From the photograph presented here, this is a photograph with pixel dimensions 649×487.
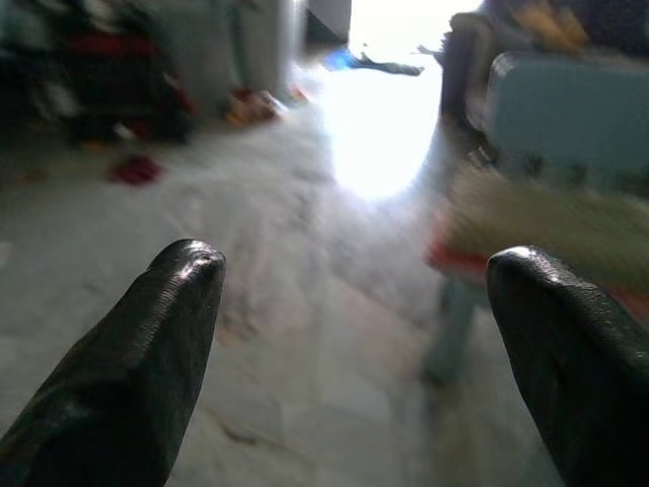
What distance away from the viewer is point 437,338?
95.8 cm

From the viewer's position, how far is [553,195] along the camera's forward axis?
87.9cm

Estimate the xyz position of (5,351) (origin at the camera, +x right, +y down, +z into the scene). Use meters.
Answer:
(-0.781, 0.261, 0.994)

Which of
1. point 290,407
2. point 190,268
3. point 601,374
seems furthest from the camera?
point 290,407

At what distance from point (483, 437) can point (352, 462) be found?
290 millimetres

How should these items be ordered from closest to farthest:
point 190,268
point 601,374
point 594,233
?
point 601,374, point 190,268, point 594,233

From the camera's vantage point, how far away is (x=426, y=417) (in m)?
0.922

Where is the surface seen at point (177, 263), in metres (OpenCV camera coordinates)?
(-0.031, 0.004, 0.084)

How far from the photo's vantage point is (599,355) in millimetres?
63

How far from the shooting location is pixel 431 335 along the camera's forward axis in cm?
109.8

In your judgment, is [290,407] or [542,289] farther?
[290,407]

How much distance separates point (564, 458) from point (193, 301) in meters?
0.072

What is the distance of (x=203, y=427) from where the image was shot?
34.93 inches

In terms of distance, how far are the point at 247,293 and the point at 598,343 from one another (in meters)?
1.163

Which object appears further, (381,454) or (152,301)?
(381,454)

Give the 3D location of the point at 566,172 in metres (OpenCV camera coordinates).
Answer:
(0.524, -0.155, 0.915)

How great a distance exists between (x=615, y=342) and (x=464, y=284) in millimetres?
817

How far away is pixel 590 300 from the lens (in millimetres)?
72

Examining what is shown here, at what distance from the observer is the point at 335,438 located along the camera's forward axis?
0.878 metres

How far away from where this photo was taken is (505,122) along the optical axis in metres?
0.906

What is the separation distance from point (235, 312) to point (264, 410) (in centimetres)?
29.7

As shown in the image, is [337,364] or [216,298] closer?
[216,298]

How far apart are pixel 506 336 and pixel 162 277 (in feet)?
0.247
